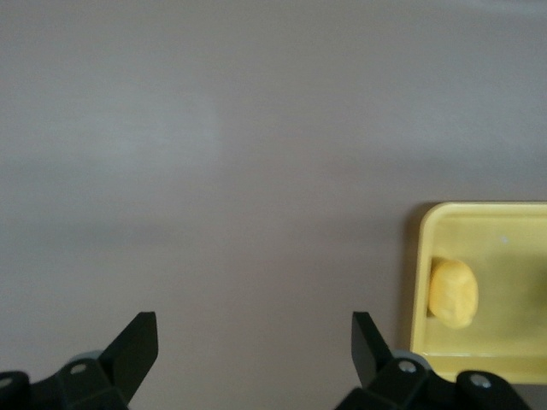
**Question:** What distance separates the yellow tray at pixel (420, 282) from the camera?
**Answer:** about 461 mm

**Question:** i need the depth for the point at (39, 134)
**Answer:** about 466 mm

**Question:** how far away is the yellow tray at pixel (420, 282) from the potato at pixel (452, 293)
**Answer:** about 42 mm

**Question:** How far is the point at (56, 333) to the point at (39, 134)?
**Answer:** about 309 mm

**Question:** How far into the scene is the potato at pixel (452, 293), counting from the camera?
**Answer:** about 431 mm

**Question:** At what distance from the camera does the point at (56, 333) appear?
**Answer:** about 521 mm

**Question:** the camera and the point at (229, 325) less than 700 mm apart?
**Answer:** yep

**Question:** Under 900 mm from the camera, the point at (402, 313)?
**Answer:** yep

